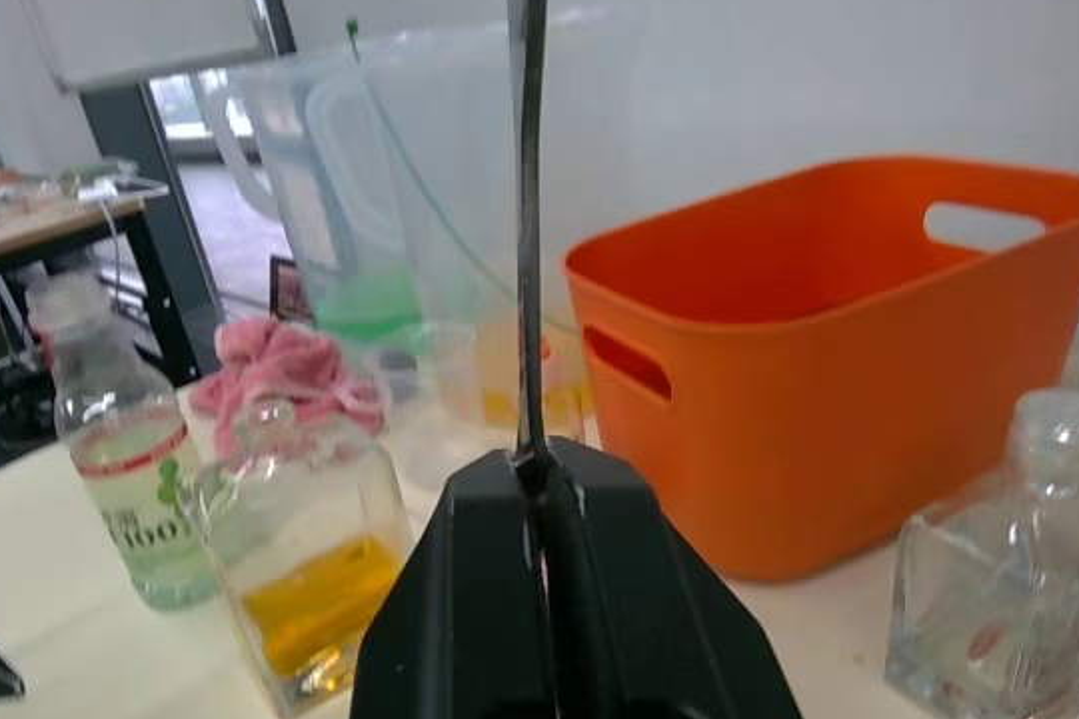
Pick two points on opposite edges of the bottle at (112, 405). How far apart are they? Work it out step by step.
True size ≈ 19.8 cm
Endpoints: (48, 277), (207, 595)
Size in the image = sqrt((207 - 48)^2 + (595 - 277)^2) = 356 px
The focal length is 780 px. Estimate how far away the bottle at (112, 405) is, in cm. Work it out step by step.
Distance from the camera = focal length * true size / size in the image = 780 * 19.8 / 356 = 43.4 cm
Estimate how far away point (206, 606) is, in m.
0.46
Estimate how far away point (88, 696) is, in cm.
40.6
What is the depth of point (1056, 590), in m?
0.27
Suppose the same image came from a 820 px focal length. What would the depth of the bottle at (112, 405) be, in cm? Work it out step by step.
Distance from the camera = focal length * true size / size in the image = 820 * 19.8 / 356 = 45.6 cm
